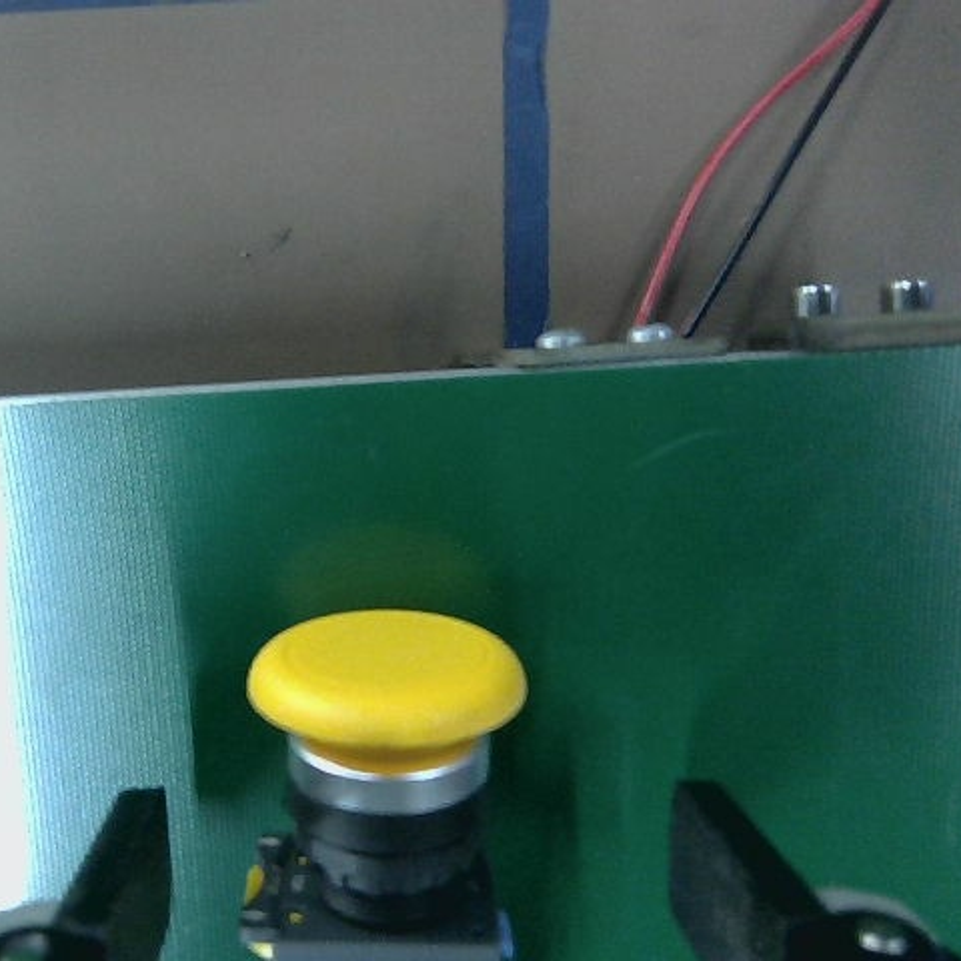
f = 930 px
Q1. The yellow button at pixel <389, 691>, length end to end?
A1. Around 4.1 cm

